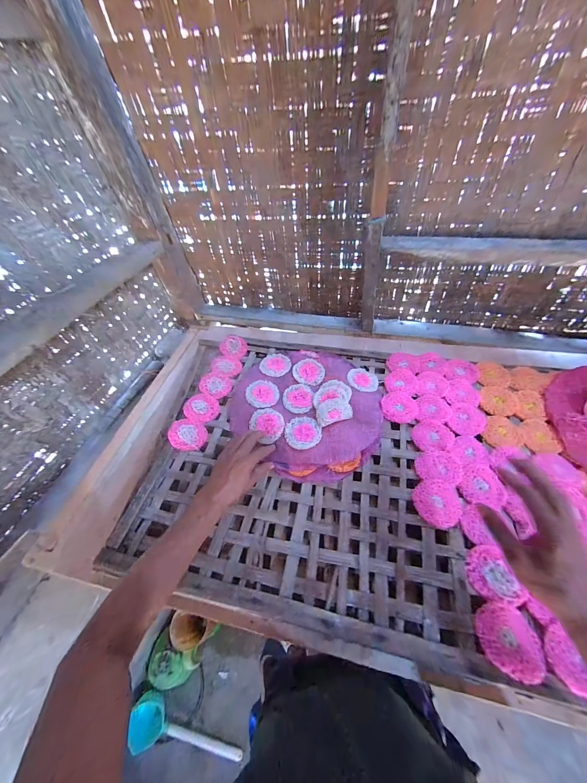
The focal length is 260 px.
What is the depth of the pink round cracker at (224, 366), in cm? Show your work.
Opposite edges: (211, 363), (241, 371)
Physical size ≈ 8.3 cm
Apparent size = sqrt((241 - 211)^2 + (371 - 363)^2) = 31 px
Distance from the camera = focal length * physical size / apparent size = 260 * 8.3 / 31 = 69.6 cm
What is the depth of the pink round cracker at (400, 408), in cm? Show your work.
Opposite edges: (381, 407), (418, 408)
Physical size ≈ 8.6 cm
Apparent size = sqrt((418 - 381)^2 + (408 - 407)^2) = 37 px
Distance from the camera = focal length * physical size / apparent size = 260 * 8.6 / 37 = 60.4 cm
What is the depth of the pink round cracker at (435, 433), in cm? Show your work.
Opposite edges: (411, 435), (454, 435)
Physical size ≈ 9.1 cm
Apparent size = 454 - 411 = 43 px
Distance from the camera = focal length * physical size / apparent size = 260 * 9.1 / 43 = 55.0 cm
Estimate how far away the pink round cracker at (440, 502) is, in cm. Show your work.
Opposite edges: (413, 504), (461, 504)
Physical size ≈ 8.6 cm
Apparent size = 461 - 413 = 48 px
Distance from the camera = focal length * physical size / apparent size = 260 * 8.6 / 48 = 46.6 cm
